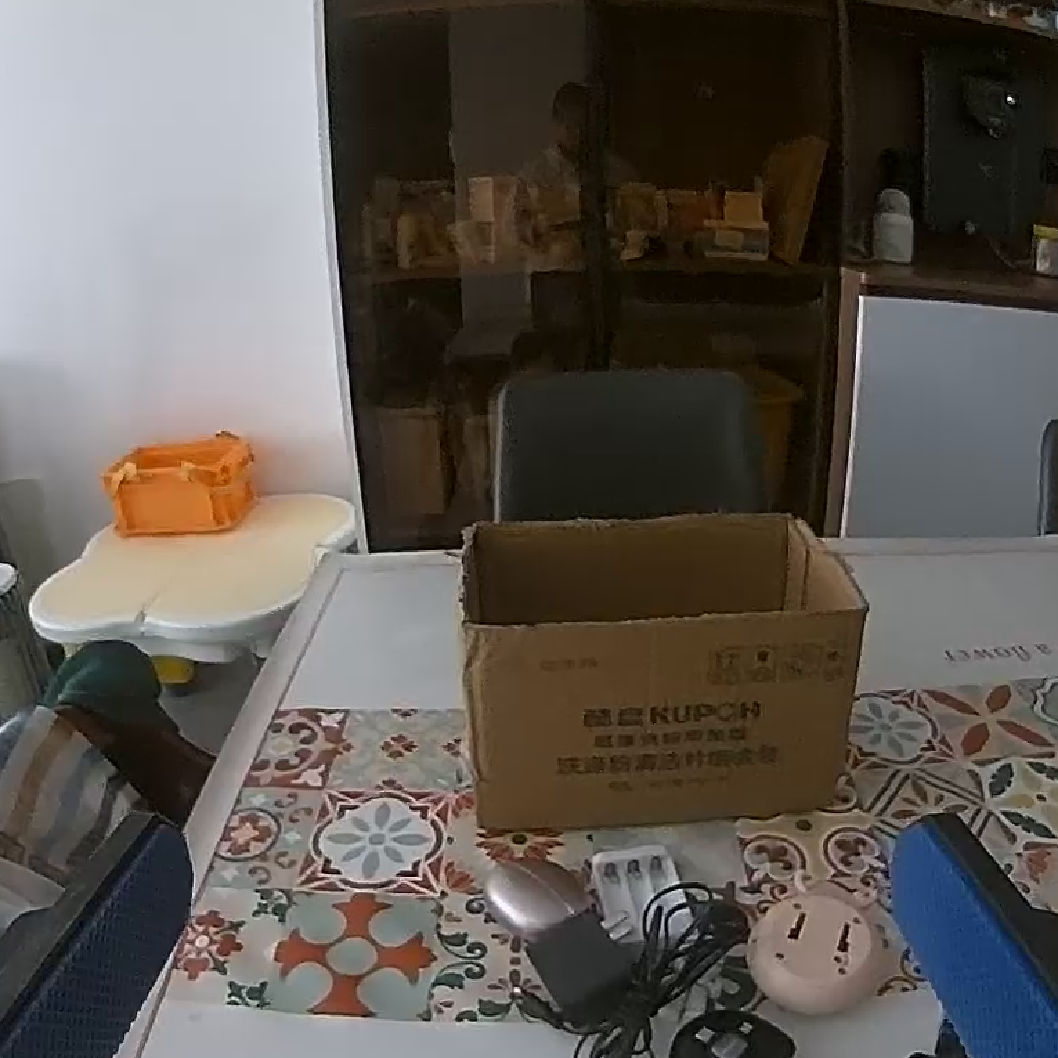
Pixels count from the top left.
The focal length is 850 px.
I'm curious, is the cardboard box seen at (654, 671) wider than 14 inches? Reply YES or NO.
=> NO
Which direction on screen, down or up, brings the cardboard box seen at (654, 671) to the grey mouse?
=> Down
